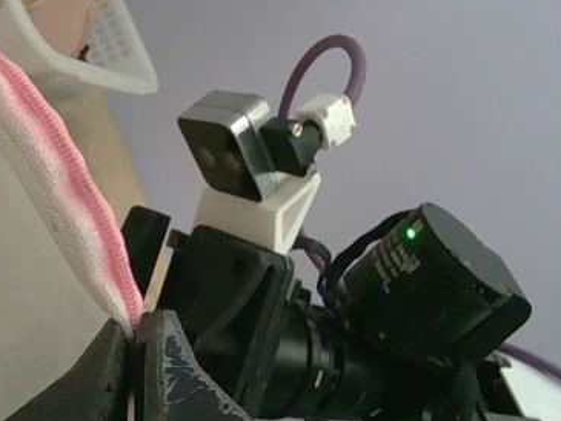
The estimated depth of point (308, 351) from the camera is 29.2 centimetres.
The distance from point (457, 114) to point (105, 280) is 67.7 centimetres.
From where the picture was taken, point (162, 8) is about 82.0 centimetres away.
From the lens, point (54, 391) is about 9.4 centimetres away.
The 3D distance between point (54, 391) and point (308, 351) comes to 20.6 centimetres.
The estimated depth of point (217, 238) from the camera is 27.9 centimetres.
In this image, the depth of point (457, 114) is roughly 76.2 centimetres.
